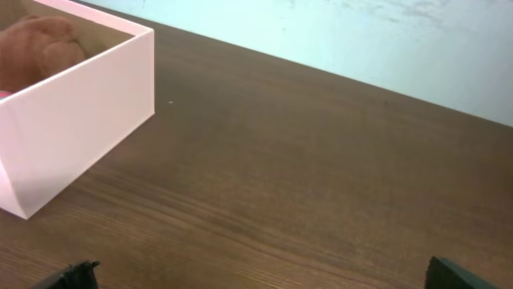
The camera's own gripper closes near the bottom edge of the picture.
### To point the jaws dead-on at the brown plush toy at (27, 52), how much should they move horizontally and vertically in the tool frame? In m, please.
Go 0.211 m to the left and 0.038 m up.

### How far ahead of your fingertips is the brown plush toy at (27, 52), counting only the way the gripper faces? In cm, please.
I'd say 23.8 cm.

